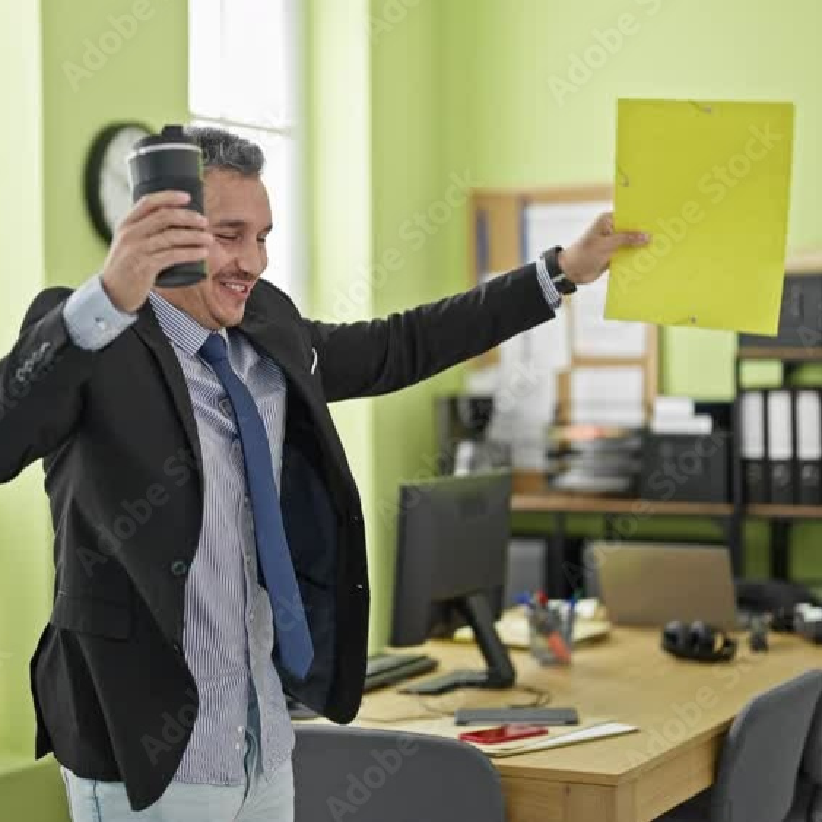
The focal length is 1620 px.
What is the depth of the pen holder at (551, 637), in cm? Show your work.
Opposite edges: (549, 607), (549, 666)
Real span ≈ 13.6 cm
Span in the image = 666 - 607 = 59 px
Depth = focal length * real span / span in the image = 1620 * 13.6 / 59 = 373.4 cm
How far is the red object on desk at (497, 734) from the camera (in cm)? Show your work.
Opposite edges: (461, 740), (545, 727)
Real span ≈ 15.8 cm
Span in the image = sqrt((545 - 461)^2 + (740 - 727)^2) = 85 px
Depth = focal length * real span / span in the image = 1620 * 15.8 / 85 = 301.1 cm
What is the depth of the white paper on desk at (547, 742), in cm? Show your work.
Opposite edges: (482, 752), (636, 725)
Real span ≈ 28.7 cm
Span in the image = sqrt((636 - 482)^2 + (752 - 725)^2) = 156 px
Depth = focal length * real span / span in the image = 1620 * 28.7 / 156 = 298.0 cm
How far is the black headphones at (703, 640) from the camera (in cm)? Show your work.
Opposite edges: (661, 636), (737, 648)
Real span ≈ 18.0 cm
Span in the image = sqrt((737 - 661)^2 + (648 - 636)^2) = 77 px
Depth = focal length * real span / span in the image = 1620 * 18.0 / 77 = 378.7 cm
